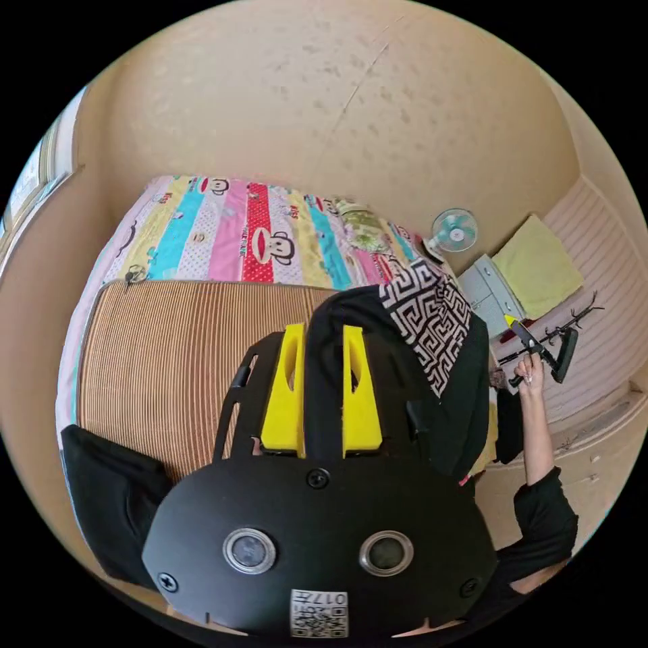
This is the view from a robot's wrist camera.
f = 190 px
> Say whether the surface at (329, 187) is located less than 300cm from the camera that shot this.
Yes
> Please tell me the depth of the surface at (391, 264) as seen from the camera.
Approx. 104.1cm
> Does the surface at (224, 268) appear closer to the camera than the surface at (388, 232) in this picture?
Yes
